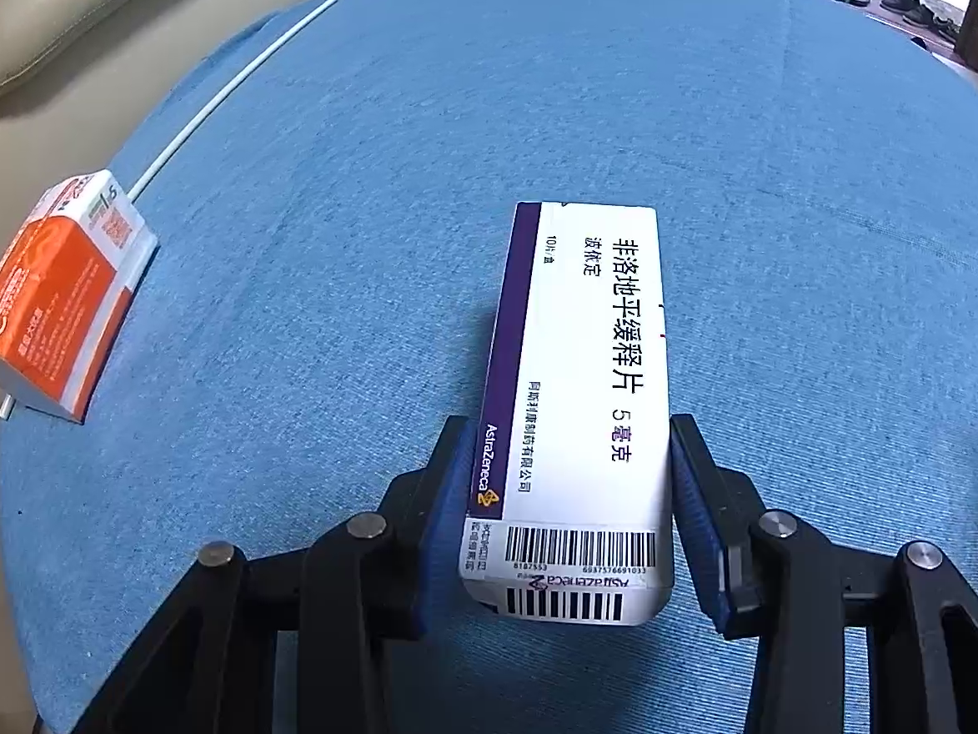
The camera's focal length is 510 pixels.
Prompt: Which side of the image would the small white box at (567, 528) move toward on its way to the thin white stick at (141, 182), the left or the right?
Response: left

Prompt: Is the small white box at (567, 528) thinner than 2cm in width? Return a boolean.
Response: false

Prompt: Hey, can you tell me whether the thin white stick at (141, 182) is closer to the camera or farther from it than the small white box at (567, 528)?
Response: farther

